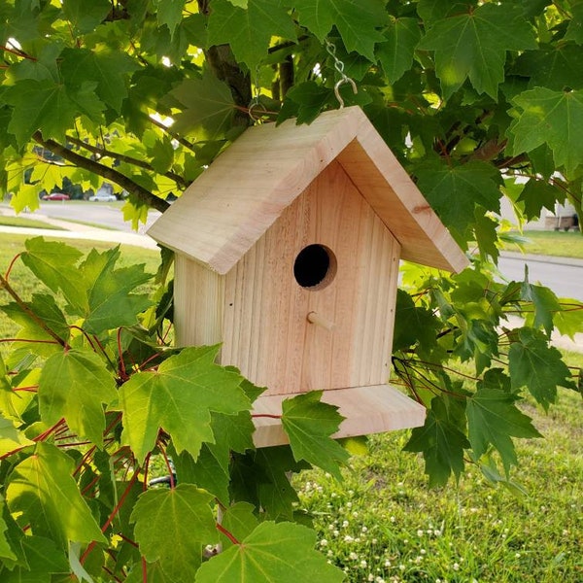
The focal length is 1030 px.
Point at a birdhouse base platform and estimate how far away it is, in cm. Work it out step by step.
Pixel: (350, 406)
Edge pixels: (255, 420), (422, 406)
Apparent size = √((422 − 255)² + (420 − 406)²) = 168 px
True size ≈ 14.9 cm
Distance from the camera = focal length × true size ÷ apparent size = 1030 × 14.9 ÷ 168 = 91.4 cm
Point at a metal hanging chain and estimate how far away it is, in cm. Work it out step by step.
Pixel: (341, 71)
Edge pixels: (327, 39), (343, 106)
Apparent size = √((343 − 327)² + (106 − 39)²) = 69 px
True size ≈ 6.0 cm
Distance from the camera = focal length × true size ÷ apparent size = 1030 × 6.0 ÷ 69 = 89.6 cm
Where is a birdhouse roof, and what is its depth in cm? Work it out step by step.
Pixel: (285, 177)
Edge pixels: (151, 226), (416, 188)
Apparent size = √((416 − 151)² + (226 − 188)²) = 268 px
True size ≈ 23.1 cm
Distance from the camera = focal length × true size ÷ apparent size = 1030 × 23.1 ÷ 268 = 88.8 cm
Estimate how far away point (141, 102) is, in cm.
109.8
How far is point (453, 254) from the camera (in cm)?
93.6
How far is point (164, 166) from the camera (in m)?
1.176
